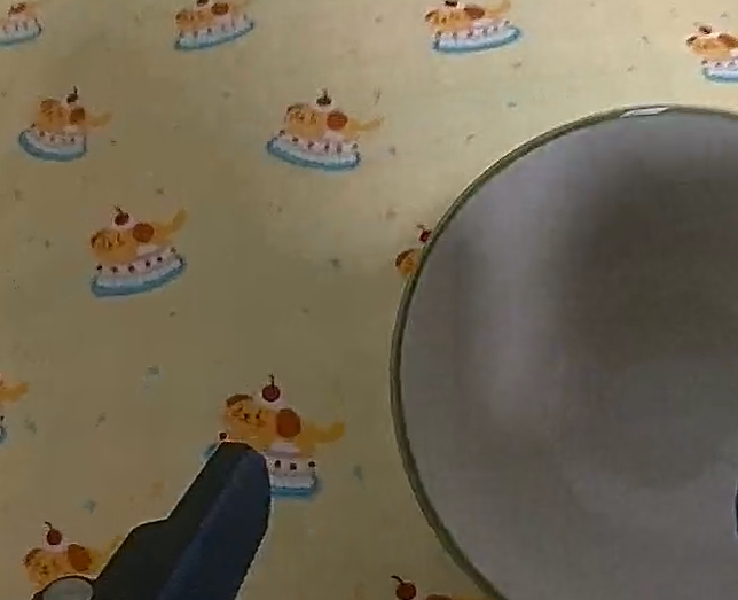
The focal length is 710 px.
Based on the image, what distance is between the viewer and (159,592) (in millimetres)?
80

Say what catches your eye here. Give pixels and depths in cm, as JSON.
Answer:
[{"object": "large grey bowl", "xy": [652, 369], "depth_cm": 16.2}]

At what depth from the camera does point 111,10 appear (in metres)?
0.302

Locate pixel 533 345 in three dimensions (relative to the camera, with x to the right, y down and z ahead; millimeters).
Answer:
(37, 11, 158)

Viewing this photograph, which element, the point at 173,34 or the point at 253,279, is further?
the point at 173,34

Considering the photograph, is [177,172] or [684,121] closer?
[684,121]

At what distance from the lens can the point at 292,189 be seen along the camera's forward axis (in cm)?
25.2

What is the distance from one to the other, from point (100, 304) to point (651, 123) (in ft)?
0.621

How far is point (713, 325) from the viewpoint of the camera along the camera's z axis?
0.524 feet

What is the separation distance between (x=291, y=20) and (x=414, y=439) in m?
0.219

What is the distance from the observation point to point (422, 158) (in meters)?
0.253

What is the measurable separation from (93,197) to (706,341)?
0.723 ft

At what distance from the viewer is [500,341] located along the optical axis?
0.154 m

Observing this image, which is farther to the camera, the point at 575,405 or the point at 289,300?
the point at 289,300

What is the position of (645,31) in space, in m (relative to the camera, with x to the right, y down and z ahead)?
(0.117, -0.117, 0.273)

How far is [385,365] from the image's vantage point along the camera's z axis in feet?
0.729

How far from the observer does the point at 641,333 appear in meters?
0.163

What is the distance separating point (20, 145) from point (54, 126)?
1.7 cm
